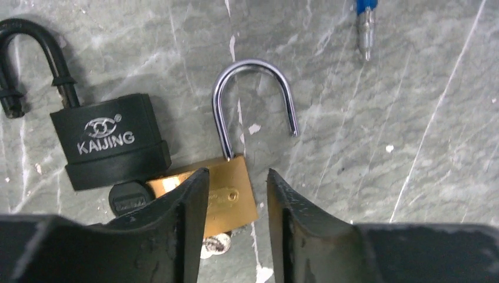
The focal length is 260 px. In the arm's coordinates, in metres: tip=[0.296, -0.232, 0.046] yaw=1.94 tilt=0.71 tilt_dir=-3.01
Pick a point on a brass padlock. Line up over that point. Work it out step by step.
Brass padlock: pixel (231, 212)
Going straight down, the gripper lands at: (233, 162)
Error right in the picture: about -0.002 m
Error up in the picture: about -0.036 m
Picture right, in the arm's axes = (cos(yaw), sin(yaw)) = (cos(1.94), sin(1.94)) = (-0.361, 0.933)
Picture up, in the arm's axes = (-sin(yaw), cos(yaw)) = (-0.933, -0.361)
Move = error right * picture right + error up * picture up = -0.002 * (-0.361, 0.933) + (-0.036) * (-0.933, -0.361) = (0.034, 0.011) m
New position = tip + move = (0.296, -0.232) + (0.034, 0.011) = (0.330, -0.221) m
Distance to move = sqrt(0.034^2 + 0.011^2) = 0.036 m
Lined up to begin with (within 0.02 m)? 0.036 >= 0.02, so no
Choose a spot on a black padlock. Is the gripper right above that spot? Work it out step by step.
Black padlock: pixel (115, 147)
Going straight down, the gripper lands at: (233, 162)
Error right in the picture: about -0.069 m
Error up in the picture: about 0.015 m
Picture right, in the arm's axes = (cos(yaw), sin(yaw)) = (cos(1.94), sin(1.94)) = (-0.361, 0.933)
Picture up, in the arm's axes = (-sin(yaw), cos(yaw)) = (-0.933, -0.361)
Move = error right * picture right + error up * picture up = -0.069 * (-0.361, 0.933) + 0.015 * (-0.933, -0.361) = (0.011, -0.070) m
New position = tip + move = (0.296, -0.232) + (0.011, -0.070) = (0.307, -0.302) m
Distance to move = sqrt(0.011^2 + (-0.070)^2) = 0.071 m
Lined up (within 0.02 m)? 0.071 >= 0.02, so no
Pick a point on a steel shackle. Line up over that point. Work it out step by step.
Steel shackle: pixel (250, 64)
Going straight down, the gripper lands at: (233, 162)
Error right in the picture: about 0.012 m
Error up in the picture: about 0.064 m
Picture right, in the arm's axes = (cos(yaw), sin(yaw)) = (cos(1.94), sin(1.94)) = (-0.361, 0.933)
Picture up, in the arm's axes = (-sin(yaw), cos(yaw)) = (-0.933, -0.361)
Move = error right * picture right + error up * picture up = 0.012 * (-0.361, 0.933) + 0.064 * (-0.933, -0.361) = (-0.064, -0.012) m
New position = tip + move = (0.296, -0.232) + (-0.064, -0.012) = (0.232, -0.244) m
Distance to move = sqrt((-0.064)^2 + (-0.012)^2) = 0.065 m
Lined up to begin with (within 0.02 m)? 0.065 >= 0.02, so no
